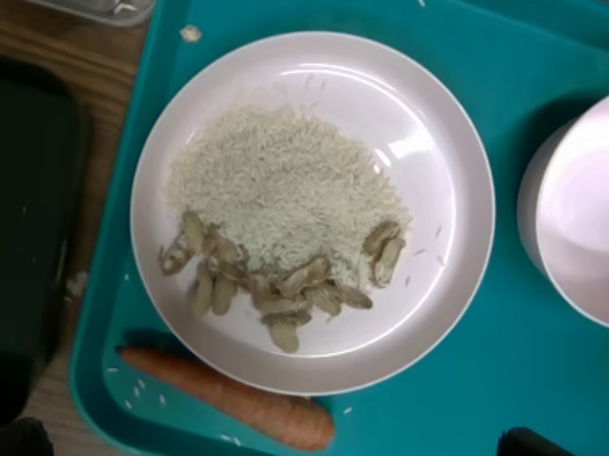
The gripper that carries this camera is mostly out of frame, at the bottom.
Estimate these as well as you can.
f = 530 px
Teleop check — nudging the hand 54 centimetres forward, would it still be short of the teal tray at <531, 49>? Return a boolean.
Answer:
false
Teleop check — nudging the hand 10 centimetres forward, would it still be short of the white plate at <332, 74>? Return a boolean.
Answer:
true
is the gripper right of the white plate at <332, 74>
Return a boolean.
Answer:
false
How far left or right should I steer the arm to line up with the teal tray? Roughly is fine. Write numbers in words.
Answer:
thirteen centimetres right
